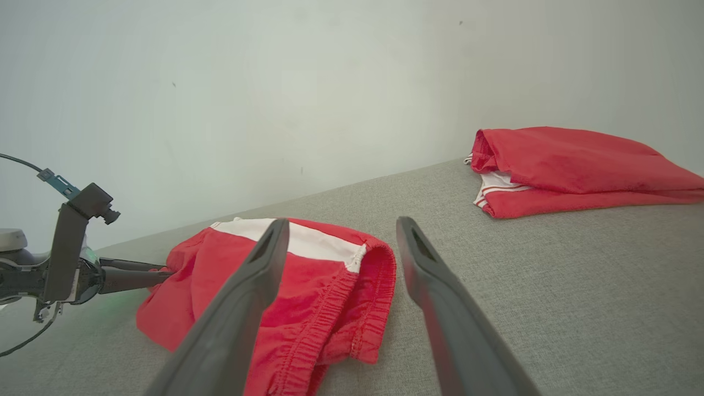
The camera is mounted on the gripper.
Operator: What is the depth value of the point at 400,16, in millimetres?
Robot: The camera is 484 millimetres from the point at 400,16.
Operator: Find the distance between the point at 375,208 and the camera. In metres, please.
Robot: 0.363 metres from the camera.
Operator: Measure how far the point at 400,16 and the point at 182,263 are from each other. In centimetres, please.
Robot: About 54.3 centimetres apart.
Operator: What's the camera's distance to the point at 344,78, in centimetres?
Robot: 53.4 centimetres.
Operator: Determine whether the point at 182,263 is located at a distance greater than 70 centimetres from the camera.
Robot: No.
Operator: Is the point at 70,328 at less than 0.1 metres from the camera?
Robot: No.
